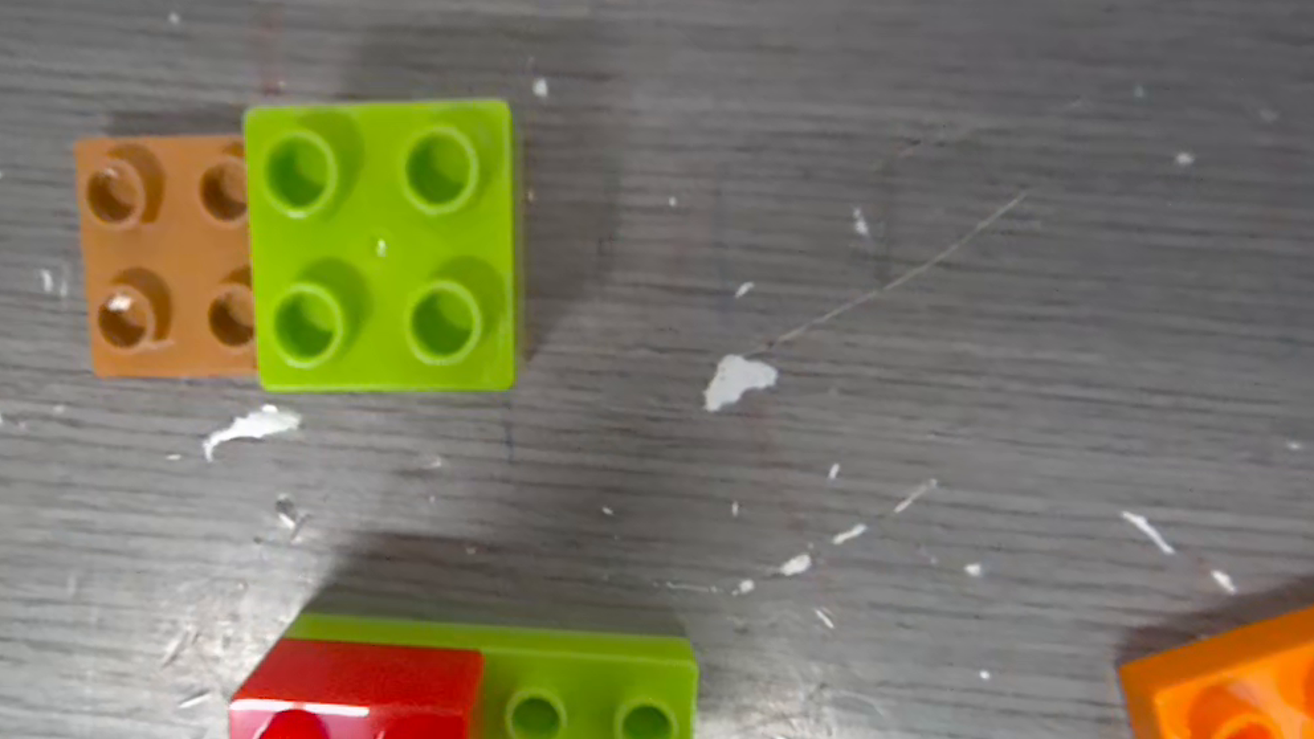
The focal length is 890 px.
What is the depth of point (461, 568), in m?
0.14
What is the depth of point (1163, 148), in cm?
12.2
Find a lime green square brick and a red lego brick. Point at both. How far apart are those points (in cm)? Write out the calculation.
Lime green square brick: at (383, 190), depth ≈ 10.2 cm
Red lego brick: at (347, 719), depth ≈ 11.5 cm
Gap across the image ≈ 6.1 cm
Depth gap = 11.5 − 10.2 = 1.3 cm
Total distance = √(gap across the image² + depth gap²) = √(6.1² + 1.3²) = 6.2 cm
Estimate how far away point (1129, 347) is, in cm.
12.6
